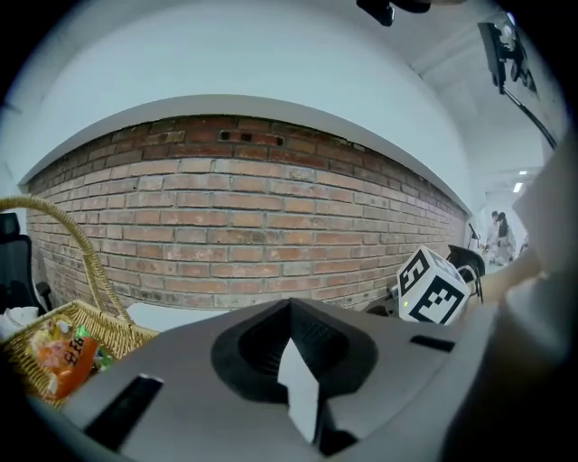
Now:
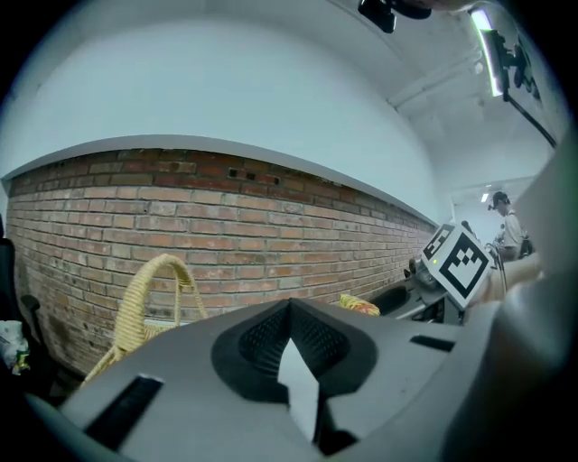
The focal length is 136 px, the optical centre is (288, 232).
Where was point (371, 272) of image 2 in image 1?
[400, 261]
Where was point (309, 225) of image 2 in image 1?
[323, 196]
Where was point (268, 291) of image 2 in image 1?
[269, 277]
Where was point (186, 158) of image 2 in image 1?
[175, 127]
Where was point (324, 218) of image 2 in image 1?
[343, 189]
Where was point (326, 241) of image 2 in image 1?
[345, 218]
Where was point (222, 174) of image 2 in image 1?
[213, 138]
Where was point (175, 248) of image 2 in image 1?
[162, 225]
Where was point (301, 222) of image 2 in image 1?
[312, 192]
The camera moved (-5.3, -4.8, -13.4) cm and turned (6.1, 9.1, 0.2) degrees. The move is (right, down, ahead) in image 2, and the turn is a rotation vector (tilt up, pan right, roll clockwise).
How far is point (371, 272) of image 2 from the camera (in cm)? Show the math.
Same point in image 1: (400, 261)
Lens distortion: too large to triangulate
Estimated depth ≈ 87.8 cm
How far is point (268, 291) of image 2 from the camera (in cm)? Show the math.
Same point in image 1: (269, 277)
Lens distortion: small
Without the rotation = (269, 277) rotated by (-6.1, -9.1, -0.2) degrees = (245, 296)
Disparity in x = 245 - 268 = -23 px
Pixels from centre = 245 - 288 = -43 px
Depth = (focal length × move right - pixels from centre × move ahead) / disparity = (136 × (-5.3) - (-43) × (-13.4)) / (-23) = (-720.8 - 576.2) / (-23) = -1297 / (-23) = 56.4 cm
